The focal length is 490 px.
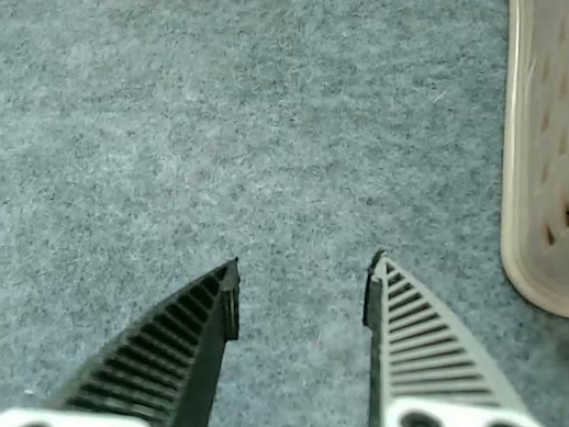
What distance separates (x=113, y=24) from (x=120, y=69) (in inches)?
1.08

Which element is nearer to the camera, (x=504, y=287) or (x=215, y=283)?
(x=215, y=283)

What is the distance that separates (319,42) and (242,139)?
0.05m

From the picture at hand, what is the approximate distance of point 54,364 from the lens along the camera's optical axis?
0.17 m

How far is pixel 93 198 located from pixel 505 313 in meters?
0.15

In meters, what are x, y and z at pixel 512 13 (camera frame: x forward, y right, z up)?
(0.182, 0.083, 0.073)

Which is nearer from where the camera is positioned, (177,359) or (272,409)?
(177,359)

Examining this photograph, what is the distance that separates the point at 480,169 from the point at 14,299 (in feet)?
0.57

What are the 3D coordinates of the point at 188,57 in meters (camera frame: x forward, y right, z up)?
(0.209, -0.041, 0.067)

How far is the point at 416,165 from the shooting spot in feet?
0.56

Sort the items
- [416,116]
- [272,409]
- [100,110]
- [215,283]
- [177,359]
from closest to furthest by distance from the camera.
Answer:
[177,359], [215,283], [272,409], [416,116], [100,110]

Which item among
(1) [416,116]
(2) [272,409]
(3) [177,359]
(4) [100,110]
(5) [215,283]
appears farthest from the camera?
(4) [100,110]

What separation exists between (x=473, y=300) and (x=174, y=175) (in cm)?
11.3

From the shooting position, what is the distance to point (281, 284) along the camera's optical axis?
166mm

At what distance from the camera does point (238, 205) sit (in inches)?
7.05

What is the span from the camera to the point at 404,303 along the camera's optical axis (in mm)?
107

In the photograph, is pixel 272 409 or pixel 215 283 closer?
pixel 215 283

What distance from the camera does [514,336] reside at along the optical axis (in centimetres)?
14.8

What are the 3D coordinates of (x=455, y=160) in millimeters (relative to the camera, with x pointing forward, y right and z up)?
(170, 58, 18)

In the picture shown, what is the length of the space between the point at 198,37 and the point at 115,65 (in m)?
0.04

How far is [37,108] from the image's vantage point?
0.22m

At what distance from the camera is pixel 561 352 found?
0.472ft

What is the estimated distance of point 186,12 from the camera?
21.8 cm
